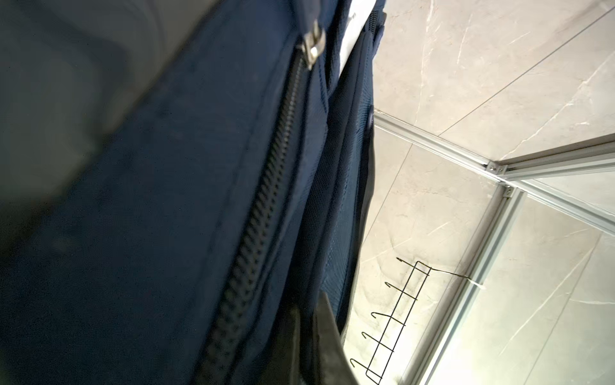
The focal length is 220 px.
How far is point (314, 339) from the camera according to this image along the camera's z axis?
0.238 ft

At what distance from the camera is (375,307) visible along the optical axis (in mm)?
653

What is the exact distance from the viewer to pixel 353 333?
65.8 centimetres

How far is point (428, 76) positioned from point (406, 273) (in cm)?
50.5

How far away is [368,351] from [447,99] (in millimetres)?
672

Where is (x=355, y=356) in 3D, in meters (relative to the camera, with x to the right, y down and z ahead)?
(0.149, 0.487, 0.651)

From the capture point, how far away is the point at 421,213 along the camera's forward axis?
25.70 inches

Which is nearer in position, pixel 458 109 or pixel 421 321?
pixel 458 109

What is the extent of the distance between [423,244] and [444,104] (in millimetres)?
379

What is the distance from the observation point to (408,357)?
2.056 feet

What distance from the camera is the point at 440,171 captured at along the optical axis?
25.61 inches

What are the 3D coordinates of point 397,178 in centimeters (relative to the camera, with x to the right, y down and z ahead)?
(28.5, -1.7, 67.1)

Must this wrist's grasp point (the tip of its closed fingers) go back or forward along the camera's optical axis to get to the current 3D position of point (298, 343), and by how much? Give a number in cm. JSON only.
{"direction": "back", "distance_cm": 2.1}

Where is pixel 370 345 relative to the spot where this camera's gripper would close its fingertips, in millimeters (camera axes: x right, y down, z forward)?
(193, 401, 551)

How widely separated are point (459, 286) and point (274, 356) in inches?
29.36

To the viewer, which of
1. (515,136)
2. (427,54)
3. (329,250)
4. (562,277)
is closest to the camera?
(329,250)

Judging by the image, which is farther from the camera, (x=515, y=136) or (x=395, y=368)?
(x=395, y=368)

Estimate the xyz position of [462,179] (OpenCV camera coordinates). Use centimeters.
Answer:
(46.2, -1.3, 63.8)

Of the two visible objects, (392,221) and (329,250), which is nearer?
(329,250)

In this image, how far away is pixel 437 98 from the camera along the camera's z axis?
467mm

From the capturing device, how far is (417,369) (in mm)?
620

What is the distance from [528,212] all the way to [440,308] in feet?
1.143

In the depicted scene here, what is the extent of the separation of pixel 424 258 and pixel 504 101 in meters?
0.432

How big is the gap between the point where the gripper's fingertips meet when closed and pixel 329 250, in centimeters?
2.6

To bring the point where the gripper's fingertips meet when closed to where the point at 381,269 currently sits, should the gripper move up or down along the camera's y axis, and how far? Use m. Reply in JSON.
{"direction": "down", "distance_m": 0.192}

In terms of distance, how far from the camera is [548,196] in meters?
0.567

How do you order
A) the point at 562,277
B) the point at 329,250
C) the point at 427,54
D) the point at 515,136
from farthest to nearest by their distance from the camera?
the point at 562,277, the point at 515,136, the point at 427,54, the point at 329,250
